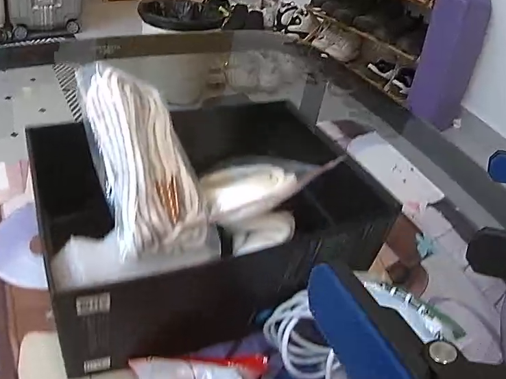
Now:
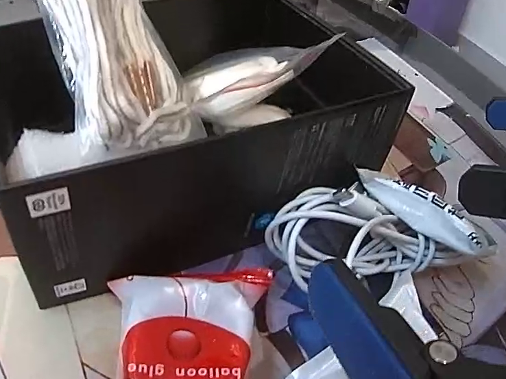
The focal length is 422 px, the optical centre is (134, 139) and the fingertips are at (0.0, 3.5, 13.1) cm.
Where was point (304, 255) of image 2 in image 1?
[295, 345]
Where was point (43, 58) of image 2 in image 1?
[83, 166]
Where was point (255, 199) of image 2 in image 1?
[258, 297]
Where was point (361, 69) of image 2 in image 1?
[357, 182]
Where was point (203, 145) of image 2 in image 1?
[219, 262]
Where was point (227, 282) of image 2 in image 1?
[229, 366]
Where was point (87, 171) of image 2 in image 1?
[126, 281]
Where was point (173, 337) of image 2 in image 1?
out of view
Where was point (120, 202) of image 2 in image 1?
[146, 300]
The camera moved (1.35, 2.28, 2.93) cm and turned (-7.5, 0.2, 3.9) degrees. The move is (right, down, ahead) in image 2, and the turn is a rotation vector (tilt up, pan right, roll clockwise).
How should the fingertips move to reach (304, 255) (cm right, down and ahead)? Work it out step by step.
In image 1: (295, 345)
Lens distortion: too large to triangulate
Depth by eye ~ 15.1 cm
Right of the camera ~ 6.6 cm
Down from the camera ~ 4.5 cm
Offset = (right, down, depth) - fingertips = (6.6, 4.5, 15.1) - (0.0, 3.5, 13.1) = (6.6, 1.0, 2.0) cm
Would the fingertips close on that exact spot? no
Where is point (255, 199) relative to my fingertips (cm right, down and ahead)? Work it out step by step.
In image 1: (258, 297)
Lens distortion: too large to triangulate
Depth by eye ~ 16.1 cm
Right of the camera ~ 4.8 cm
Down from the camera ~ 2.4 cm
Offset = (right, down, depth) - fingertips = (4.8, 2.4, 16.1) - (0.0, 3.5, 13.1) = (4.8, -1.1, 3.0) cm
Would the fingertips close on that exact spot? no
